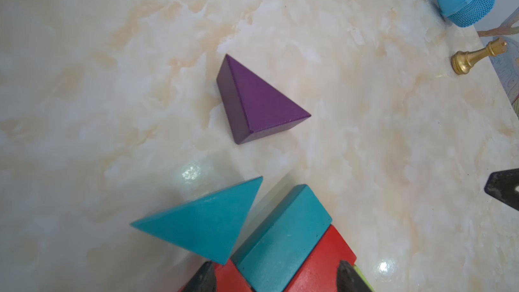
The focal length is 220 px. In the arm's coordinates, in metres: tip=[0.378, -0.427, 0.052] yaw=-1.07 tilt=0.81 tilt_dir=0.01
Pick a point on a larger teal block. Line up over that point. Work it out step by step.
Larger teal block: pixel (268, 259)
Where the gripper would land: (258, 262)
Error right in the picture ≈ 0.006 m
Error up in the picture ≈ 0.000 m
Picture right, in the arm's axes = (cos(yaw), sin(yaw)) = (cos(-1.07), sin(-1.07)) = (0.480, -0.877)
Picture up, in the arm's axes = (-sin(yaw), cos(yaw)) = (0.877, 0.480)
Move = error right × picture right + error up × picture up = 0.006 × (0.480, -0.877) + 0.000 × (0.877, 0.480) = (0.003, -0.005) m
Goal = tip + move = (0.378, -0.427) + (0.003, -0.005) = (0.381, -0.432) m
Length of the move = √(0.003² + (-0.005)²) = 0.006 m
Lined up to begin with (within 0.02 m)? 0.006 < 0.02, so yes
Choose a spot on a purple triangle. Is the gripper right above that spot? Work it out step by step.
Purple triangle: pixel (262, 112)
Where the gripper would land: (258, 262)
Error right in the picture ≈ -0.005 m
Error up in the picture ≈ 0.071 m
Picture right, in the arm's axes = (cos(yaw), sin(yaw)) = (cos(-1.07), sin(-1.07)) = (0.480, -0.877)
Picture up, in the arm's axes = (-sin(yaw), cos(yaw)) = (0.877, 0.480)
Move = error right × picture right + error up × picture up = -0.005 × (0.480, -0.877) + 0.071 × (0.877, 0.480) = (0.060, 0.038) m
Goal = tip + move = (0.378, -0.427) + (0.060, 0.038) = (0.438, -0.389) m
Length of the move = √(0.060² + 0.038²) = 0.071 m
Lined up (within 0.02 m)? 0.071 ≥ 0.02, so no
